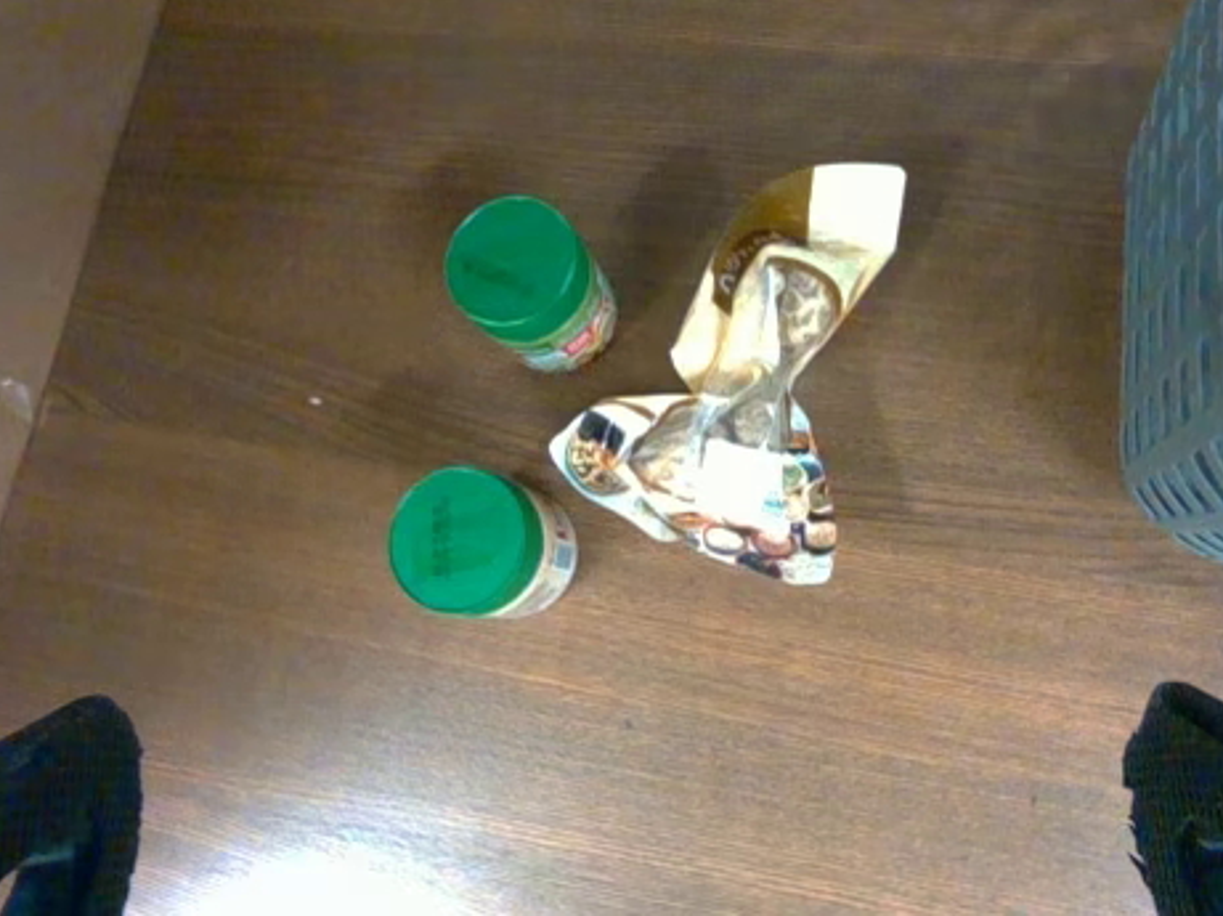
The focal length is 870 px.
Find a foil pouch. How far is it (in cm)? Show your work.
Location: (696, 463)
Edges: (684, 540), (751, 199)
Apparent size = √((751 - 684)² + (540 - 199)²) = 348 px
True size ≈ 16.6 cm
Distance from the camera = focal length × true size / apparent size = 870 × 16.6 / 348 = 41.5 cm
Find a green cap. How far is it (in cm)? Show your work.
Location: (465, 521)
Edges: (391, 541), (542, 541)
Apparent size = 542 - 391 = 151 px
True size ≈ 6.8 cm
Distance from the camera = focal length × true size / apparent size = 870 × 6.8 / 151 = 39.2 cm
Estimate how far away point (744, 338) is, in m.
0.417
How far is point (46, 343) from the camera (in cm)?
53.8
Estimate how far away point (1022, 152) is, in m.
0.462
